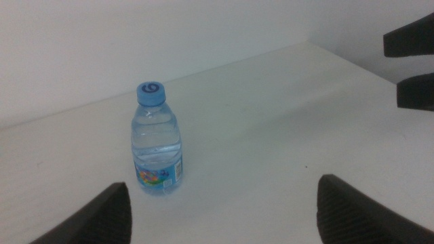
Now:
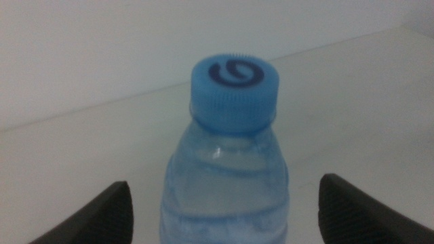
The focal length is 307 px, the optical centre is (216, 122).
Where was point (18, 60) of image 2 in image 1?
[57, 82]
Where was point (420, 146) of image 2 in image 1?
[291, 123]
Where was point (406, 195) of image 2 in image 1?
[271, 149]
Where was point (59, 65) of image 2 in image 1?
[79, 83]
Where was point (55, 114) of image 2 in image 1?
[76, 111]
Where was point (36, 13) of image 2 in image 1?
[66, 57]
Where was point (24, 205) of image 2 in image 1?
[67, 159]
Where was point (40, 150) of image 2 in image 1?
[70, 132]
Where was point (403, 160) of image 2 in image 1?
[277, 131]
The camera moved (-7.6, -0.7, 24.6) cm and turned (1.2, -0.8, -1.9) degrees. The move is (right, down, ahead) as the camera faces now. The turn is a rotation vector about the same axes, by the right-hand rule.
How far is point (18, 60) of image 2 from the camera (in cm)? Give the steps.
Match in image 1: (57, 82)
Lens distortion: small
With the camera's turn undone = (57, 82) rotated by (-1.2, 0.8, 1.9) degrees = (64, 84)
Disparity in x = 64 - 18 = 46 px
Pixels from centre = 64 - 216 = -152 px
Depth = (focal length * move right - pixels from centre * move ahead) / disparity = (307 * (-7.6) - (-152) * 24.6) / 46 = (-2333.2 - (-3739.2)) / 46 = 1406 / 46 = 30.6 cm
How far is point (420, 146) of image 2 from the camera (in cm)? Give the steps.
Match in image 1: (291, 123)
Lens distortion: small
With the camera's turn undone = (291, 123) rotated by (-1.2, 0.8, 1.9) degrees = (295, 132)
Disparity in x = 295 - 420 = -125 px
Pixels from centre = 295 - 216 = 79 px
Depth = (focal length * move right - pixels from centre * move ahead) / disparity = (307 * (-7.6) - 79 * 24.6) / (-125) = (-2333.2 - 1943.4) / (-125) = -4276.6 / (-125) = 34.2 cm
